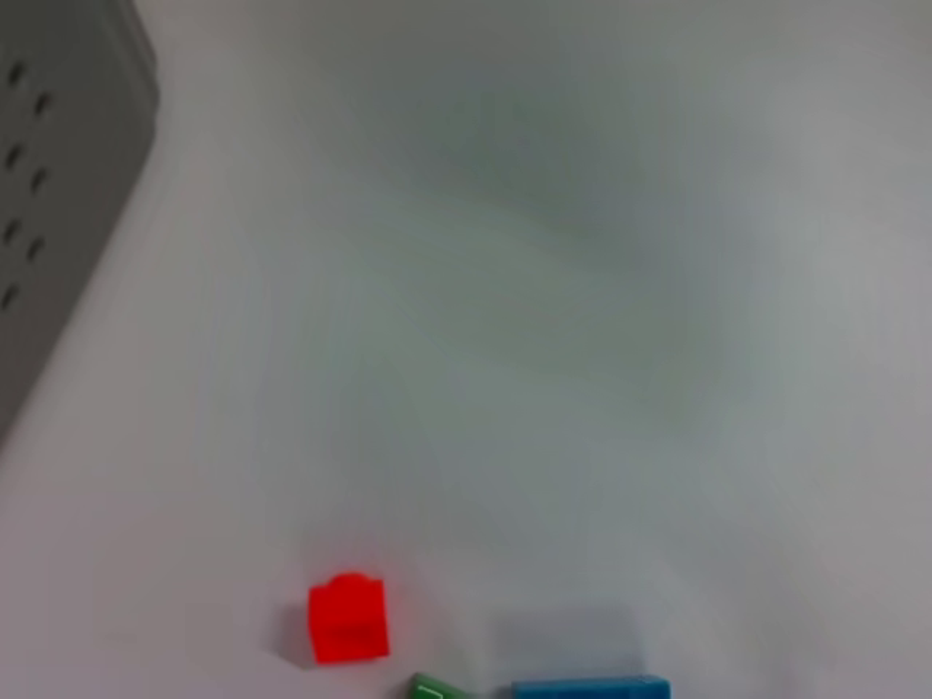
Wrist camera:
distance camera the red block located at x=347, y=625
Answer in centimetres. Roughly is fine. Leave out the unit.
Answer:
18
